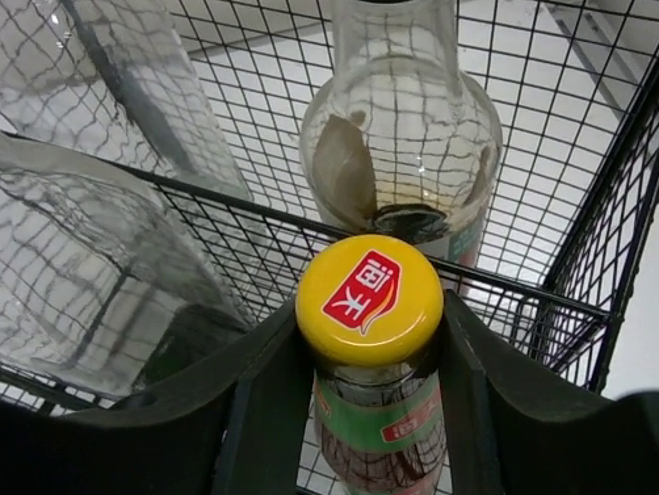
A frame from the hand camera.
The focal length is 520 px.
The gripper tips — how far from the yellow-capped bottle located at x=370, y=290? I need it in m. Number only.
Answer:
0.031
